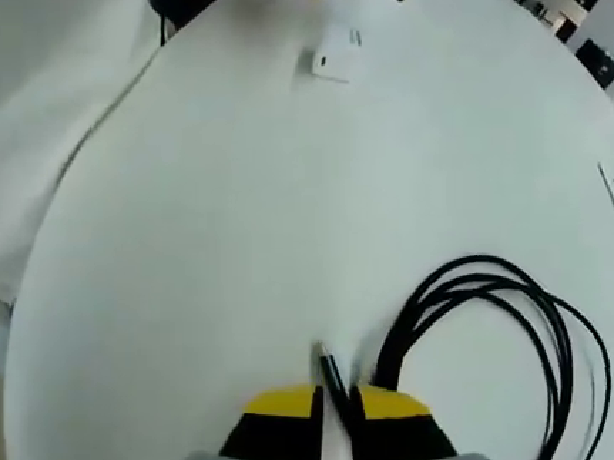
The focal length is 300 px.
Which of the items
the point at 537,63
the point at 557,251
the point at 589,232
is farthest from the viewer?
the point at 537,63

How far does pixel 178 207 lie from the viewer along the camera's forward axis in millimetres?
157

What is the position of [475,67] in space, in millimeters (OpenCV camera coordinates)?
(211, -220, 307)

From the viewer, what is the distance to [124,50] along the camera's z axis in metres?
0.193

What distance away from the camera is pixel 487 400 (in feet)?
0.409

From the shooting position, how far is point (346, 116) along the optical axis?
0.685 feet

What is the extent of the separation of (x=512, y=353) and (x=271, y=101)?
9.25 inches

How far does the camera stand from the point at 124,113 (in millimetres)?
188

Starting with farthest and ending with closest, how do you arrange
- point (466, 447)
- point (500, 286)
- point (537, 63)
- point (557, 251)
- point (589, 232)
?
point (537, 63) > point (589, 232) > point (557, 251) > point (500, 286) > point (466, 447)

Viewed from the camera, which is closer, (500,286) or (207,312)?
(207,312)

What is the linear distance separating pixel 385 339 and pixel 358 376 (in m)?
0.023

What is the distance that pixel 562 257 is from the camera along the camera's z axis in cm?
18.1

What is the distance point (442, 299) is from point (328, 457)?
3.99 inches

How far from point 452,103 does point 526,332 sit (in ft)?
0.700

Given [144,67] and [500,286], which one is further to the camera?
[144,67]

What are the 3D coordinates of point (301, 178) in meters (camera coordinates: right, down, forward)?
(-0.004, -0.030, 0.175)

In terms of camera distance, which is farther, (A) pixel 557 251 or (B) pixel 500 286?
(A) pixel 557 251

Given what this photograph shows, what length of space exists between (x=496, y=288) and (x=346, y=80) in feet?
0.645

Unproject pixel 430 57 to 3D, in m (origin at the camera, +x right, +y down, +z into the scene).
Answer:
(0.138, -0.208, 0.290)

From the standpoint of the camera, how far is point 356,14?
0.321 metres

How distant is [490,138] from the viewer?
9.10 inches

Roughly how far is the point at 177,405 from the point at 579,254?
12.57 inches

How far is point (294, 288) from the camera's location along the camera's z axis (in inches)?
5.67
